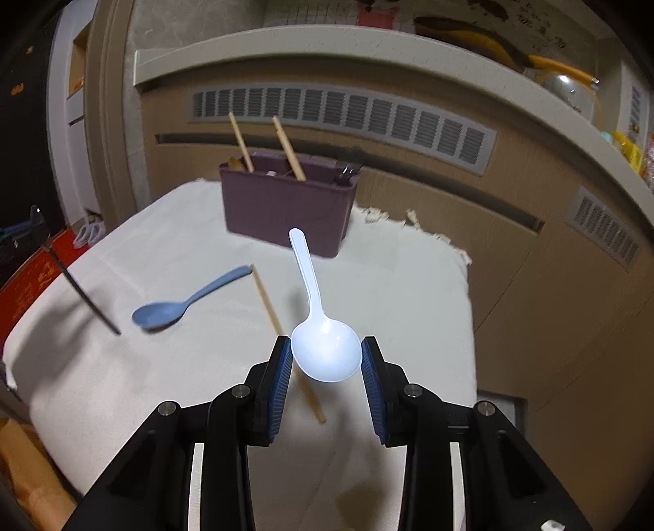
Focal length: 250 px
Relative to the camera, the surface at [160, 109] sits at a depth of 40.9 cm.
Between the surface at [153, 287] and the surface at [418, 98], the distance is 44.8 cm.
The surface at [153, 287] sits 25.8 cm from the camera.
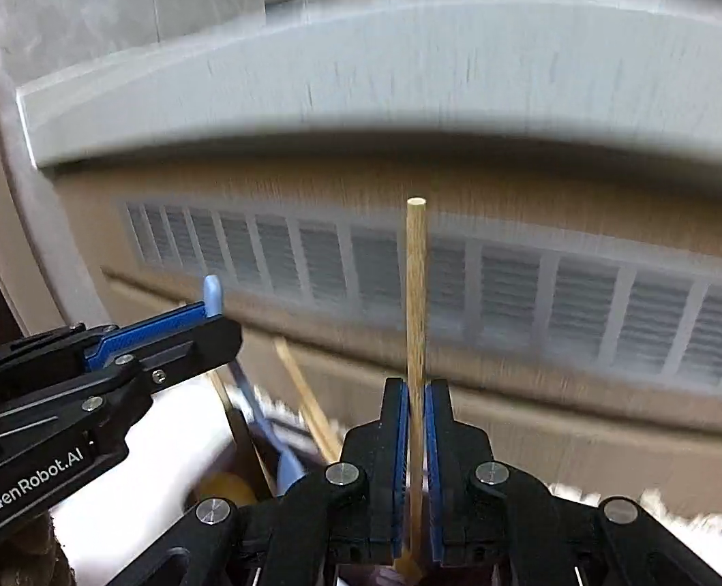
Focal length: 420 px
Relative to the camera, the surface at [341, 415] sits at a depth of 34.9 cm.
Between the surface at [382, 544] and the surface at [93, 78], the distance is 63.4 cm.
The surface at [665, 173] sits 13.1 cm from the camera.
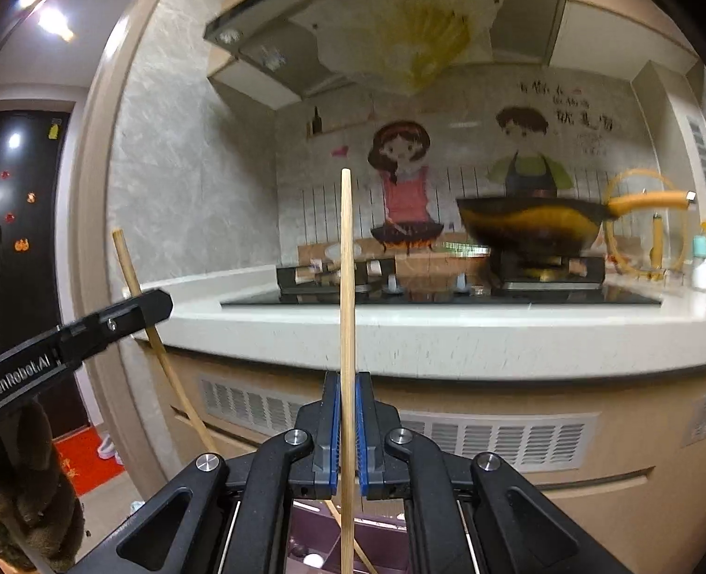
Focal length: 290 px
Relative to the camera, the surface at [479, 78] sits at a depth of 66.1 cm.
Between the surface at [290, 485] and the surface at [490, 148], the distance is 88.6 cm.
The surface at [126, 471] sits 44.3 cm from the camera.
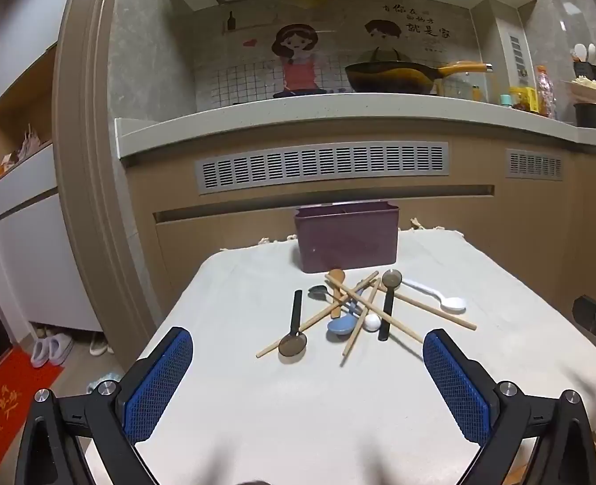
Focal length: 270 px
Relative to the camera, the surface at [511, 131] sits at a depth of 51.4 cm.
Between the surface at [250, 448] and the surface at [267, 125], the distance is 55.4 cm.
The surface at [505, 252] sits 62.2 cm from the camera.
